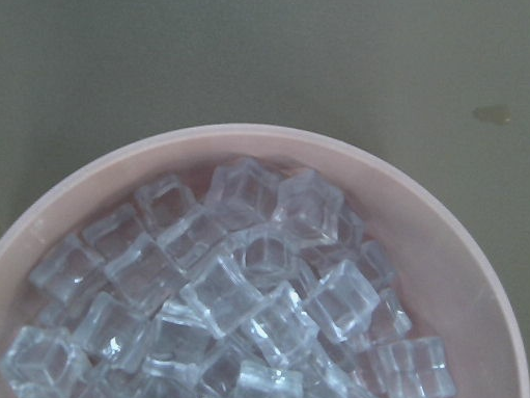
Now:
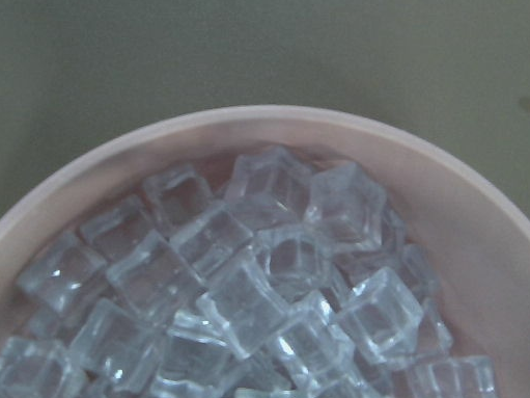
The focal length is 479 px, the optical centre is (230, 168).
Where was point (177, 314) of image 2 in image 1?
[166, 303]
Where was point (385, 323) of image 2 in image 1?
[344, 308]
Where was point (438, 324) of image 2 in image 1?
[398, 311]
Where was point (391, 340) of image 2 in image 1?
[351, 323]
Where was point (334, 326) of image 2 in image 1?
[303, 313]
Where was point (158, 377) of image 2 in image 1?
[148, 358]
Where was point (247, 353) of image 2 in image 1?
[223, 333]
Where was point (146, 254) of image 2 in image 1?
[138, 253]
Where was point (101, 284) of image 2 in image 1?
[100, 279]
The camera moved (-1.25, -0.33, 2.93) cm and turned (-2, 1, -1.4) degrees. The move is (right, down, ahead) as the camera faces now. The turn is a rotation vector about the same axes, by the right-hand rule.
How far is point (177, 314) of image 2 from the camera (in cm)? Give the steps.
Match in image 1: (166, 303)
Lens distortion: small
Without the rotation = (166, 303) rotated by (2, -1, 1.4) degrees = (155, 284)
Disparity in y = 284 - 314 = -30 px
Pixels from centre = 284 - 168 = 116 px
Depth = (focal length * move down - pixels from centre * move ahead) / disparity = (479 * (-0.33) - 116 * 2.93) / (-30) = (-158.07 - 339.88) / (-30) = -497.95 / (-30) = 16.6 cm
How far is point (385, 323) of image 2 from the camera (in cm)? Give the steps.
Match in image 1: (344, 308)
Lens distortion: small
Without the rotation = (344, 308) rotated by (2, -1, 1.4) degrees = (331, 292)
Disparity in x = 331 - 385 = -54 px
Pixels from centre = 331 - 230 = 101 px
Depth = (focal length * move right - pixels from centre * move ahead) / disparity = (479 * (-1.25) - 101 * 2.93) / (-54) = (-598.75 - 295.93) / (-54) = -894.68 / (-54) = 16.6 cm
